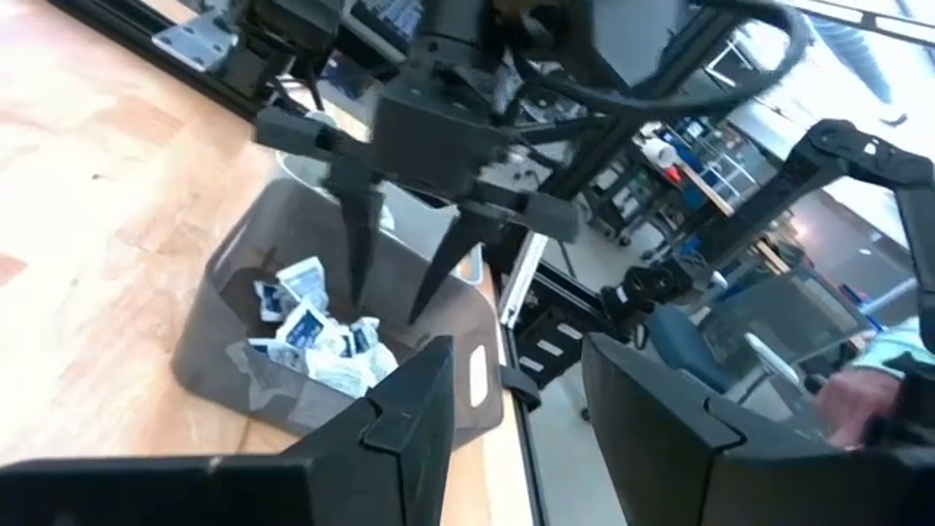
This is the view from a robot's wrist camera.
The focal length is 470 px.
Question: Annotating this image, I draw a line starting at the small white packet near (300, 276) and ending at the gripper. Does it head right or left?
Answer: right

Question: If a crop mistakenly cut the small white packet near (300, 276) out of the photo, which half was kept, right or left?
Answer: right

